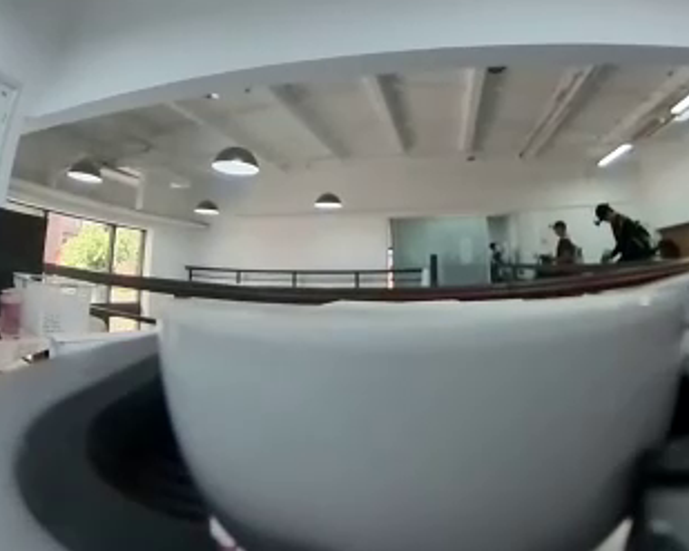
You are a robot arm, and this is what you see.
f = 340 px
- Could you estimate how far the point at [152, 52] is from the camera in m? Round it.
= 1.9
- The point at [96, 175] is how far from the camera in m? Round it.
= 4.5
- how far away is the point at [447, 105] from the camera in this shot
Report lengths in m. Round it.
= 4.7
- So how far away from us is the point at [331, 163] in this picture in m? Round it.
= 6.6
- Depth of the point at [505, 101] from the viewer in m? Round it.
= 4.3
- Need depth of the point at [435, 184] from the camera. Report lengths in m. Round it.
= 6.1
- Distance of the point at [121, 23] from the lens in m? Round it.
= 2.0
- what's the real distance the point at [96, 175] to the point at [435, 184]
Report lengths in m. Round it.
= 5.8
